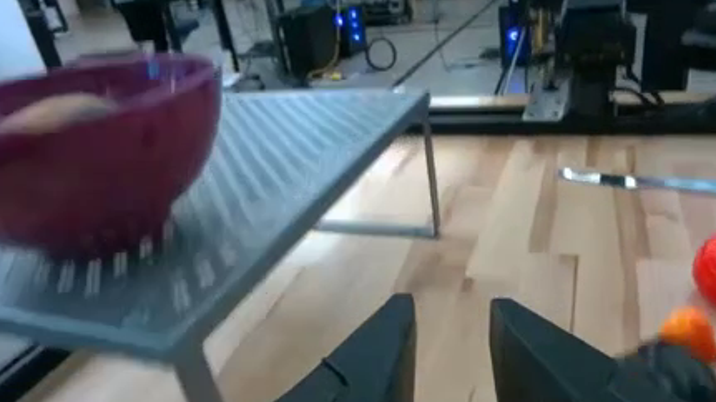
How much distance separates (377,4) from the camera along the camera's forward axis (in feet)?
17.497

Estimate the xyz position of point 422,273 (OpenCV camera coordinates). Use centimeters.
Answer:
(5.4, 6.0, 44.2)

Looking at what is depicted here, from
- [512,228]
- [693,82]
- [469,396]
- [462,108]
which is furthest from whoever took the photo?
[693,82]

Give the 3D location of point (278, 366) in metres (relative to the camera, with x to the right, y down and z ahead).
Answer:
(-0.054, 0.113, 0.368)

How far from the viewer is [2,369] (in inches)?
15.17

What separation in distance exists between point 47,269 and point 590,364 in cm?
25.0

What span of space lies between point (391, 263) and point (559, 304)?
147 mm

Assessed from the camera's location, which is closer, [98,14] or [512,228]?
[512,228]

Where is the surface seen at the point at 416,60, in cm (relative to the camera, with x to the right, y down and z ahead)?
(54.3, -128.1, 495.6)

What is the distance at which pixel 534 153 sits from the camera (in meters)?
0.633

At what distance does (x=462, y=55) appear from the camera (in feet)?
16.441

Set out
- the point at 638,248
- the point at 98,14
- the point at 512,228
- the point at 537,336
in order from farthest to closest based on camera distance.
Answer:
1. the point at 98,14
2. the point at 512,228
3. the point at 638,248
4. the point at 537,336

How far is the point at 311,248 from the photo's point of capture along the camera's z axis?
0.510 m

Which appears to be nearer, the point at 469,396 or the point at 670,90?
the point at 469,396

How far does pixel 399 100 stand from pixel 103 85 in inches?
8.04

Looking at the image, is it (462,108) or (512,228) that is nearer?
(512,228)

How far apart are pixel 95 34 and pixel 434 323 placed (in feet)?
19.168

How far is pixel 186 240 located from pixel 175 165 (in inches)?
1.54

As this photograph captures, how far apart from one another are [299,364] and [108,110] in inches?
8.83

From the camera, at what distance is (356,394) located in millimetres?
65

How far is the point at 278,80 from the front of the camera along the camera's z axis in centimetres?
477.7

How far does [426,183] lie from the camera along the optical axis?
60.4cm

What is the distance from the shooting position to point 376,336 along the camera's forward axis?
84mm
